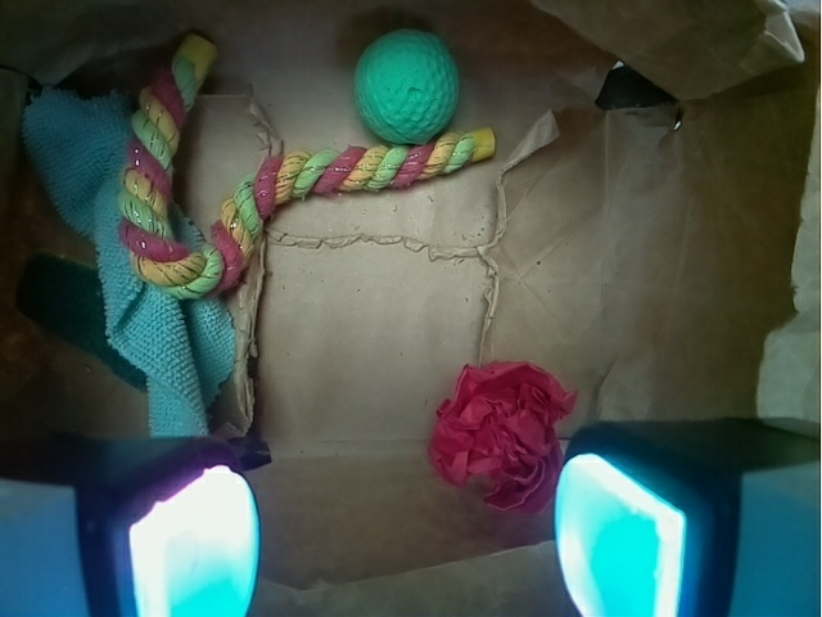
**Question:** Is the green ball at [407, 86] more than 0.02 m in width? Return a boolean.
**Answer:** true

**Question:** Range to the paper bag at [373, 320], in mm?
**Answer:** approx. 203 mm

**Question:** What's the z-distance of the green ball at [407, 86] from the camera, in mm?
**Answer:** approx. 156 mm

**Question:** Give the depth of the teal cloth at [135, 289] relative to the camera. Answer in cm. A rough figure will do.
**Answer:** approx. 15 cm

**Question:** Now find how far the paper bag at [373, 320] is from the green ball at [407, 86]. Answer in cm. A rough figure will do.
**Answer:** approx. 10 cm

